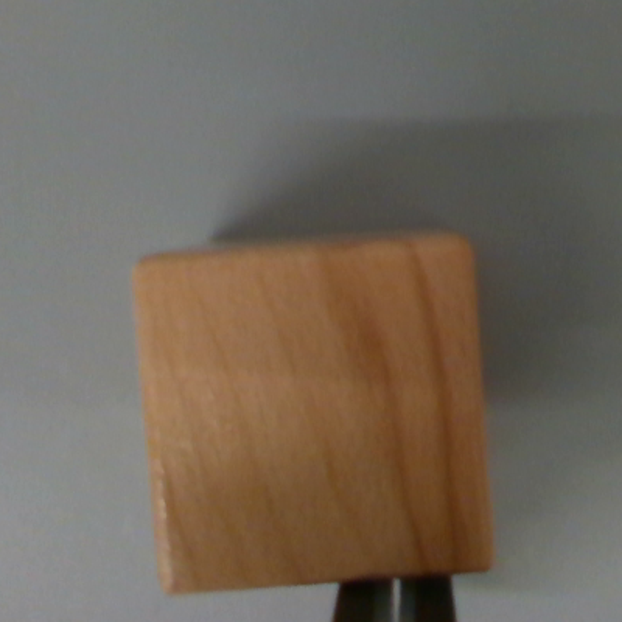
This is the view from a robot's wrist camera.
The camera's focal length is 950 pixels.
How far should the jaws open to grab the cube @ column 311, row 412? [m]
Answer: 0.04 m
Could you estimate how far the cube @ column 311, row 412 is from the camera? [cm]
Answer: 12 cm
